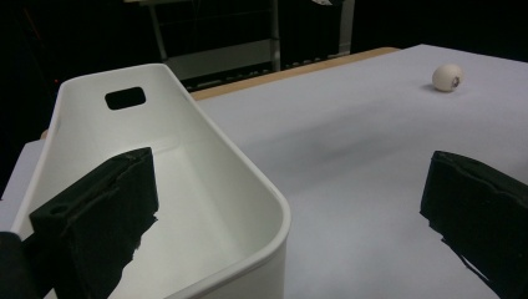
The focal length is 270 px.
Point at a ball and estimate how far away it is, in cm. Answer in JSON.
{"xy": [447, 77], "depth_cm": 39.8}
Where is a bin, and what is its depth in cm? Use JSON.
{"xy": [187, 187], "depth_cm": 26.6}
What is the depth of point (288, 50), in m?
2.372
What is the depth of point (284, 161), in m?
0.293
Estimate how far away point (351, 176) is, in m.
0.265
